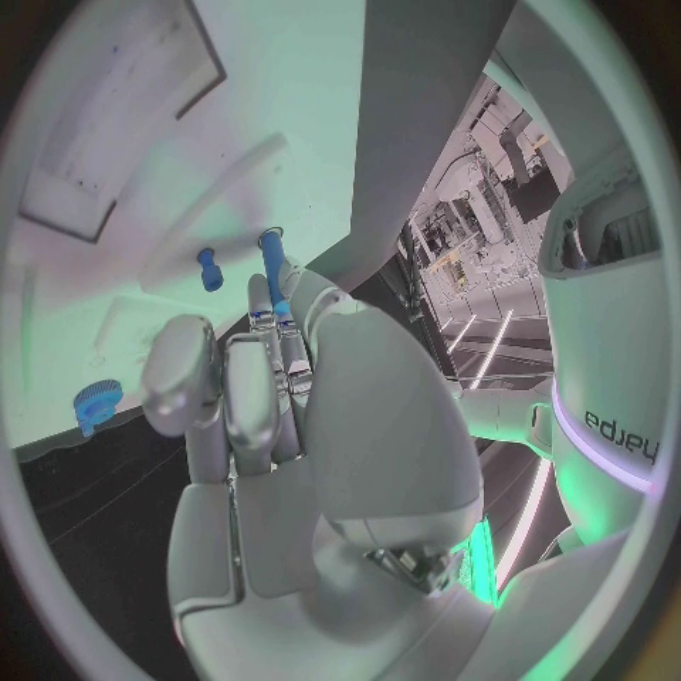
How far does the camera sit from the spot at x=254, y=197? -> 10.0cm
How far does the camera sit from the spot at x=229, y=302? -> 18.6cm
How far does the camera sit from the spot at x=389, y=183? -> 18.6cm
How far does the camera sit from the spot at x=379, y=202? -> 21.3cm
How far does the camera sit from the spot at x=471, y=168? -> 147.1cm
How far does the camera sit from the spot at x=317, y=216? -> 16.4cm
